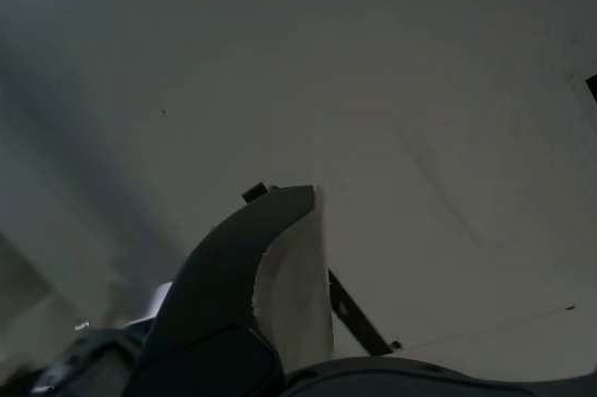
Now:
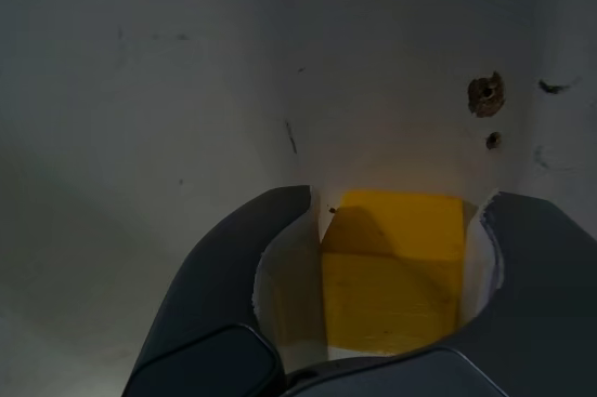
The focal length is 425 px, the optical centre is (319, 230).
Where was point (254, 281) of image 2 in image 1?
moved
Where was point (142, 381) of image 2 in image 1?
on the gripper
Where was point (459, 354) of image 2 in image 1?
on the gripper
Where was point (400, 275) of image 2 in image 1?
out of view
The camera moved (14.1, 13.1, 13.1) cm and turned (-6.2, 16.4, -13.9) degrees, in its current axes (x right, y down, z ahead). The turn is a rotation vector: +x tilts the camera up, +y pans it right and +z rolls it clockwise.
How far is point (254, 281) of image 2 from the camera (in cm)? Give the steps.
Match in image 1: it moved, so can't triangulate
Depth by eye ≈ 8.3 cm
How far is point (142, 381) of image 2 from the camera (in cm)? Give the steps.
Match in image 1: it moves with the camera, so can't triangulate
Depth by eye ≈ 6.8 cm
